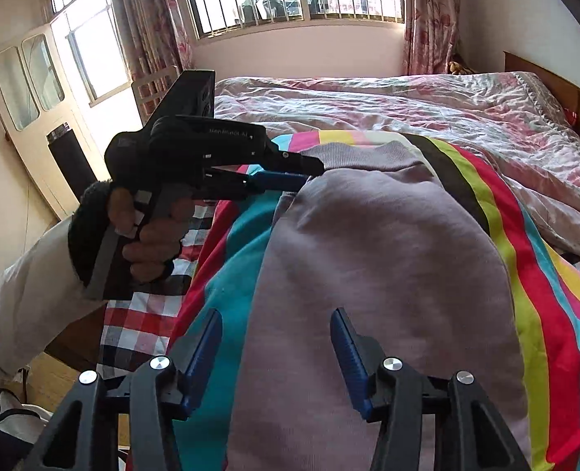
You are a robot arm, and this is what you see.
Compare the depth of point column 348, row 166 and point column 280, row 343; which is closer to the camera?
Answer:
Point column 280, row 343.
Compare the depth of point column 438, row 207 and point column 338, row 103; which is closer to the camera?
Answer:
Point column 438, row 207.
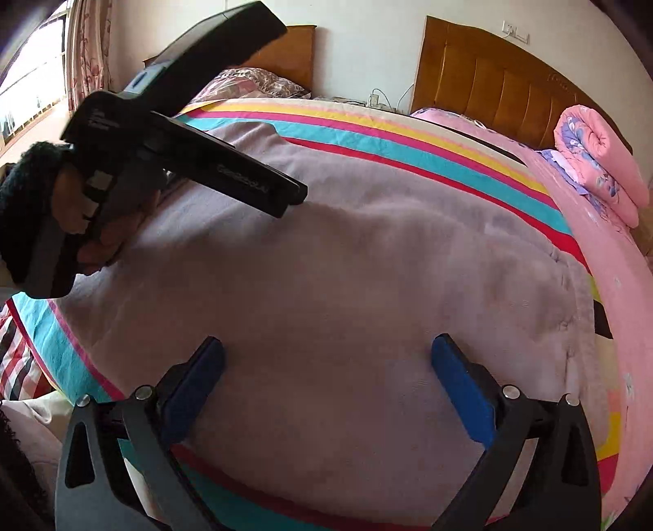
Compare the depth of point column 543, row 276 and point column 359, row 428; which is closer to the camera?
Answer:
Point column 359, row 428.
Compare the depth of point column 290, row 420 and point column 479, row 155; which is closer to the camera?
Answer:
Point column 290, row 420.
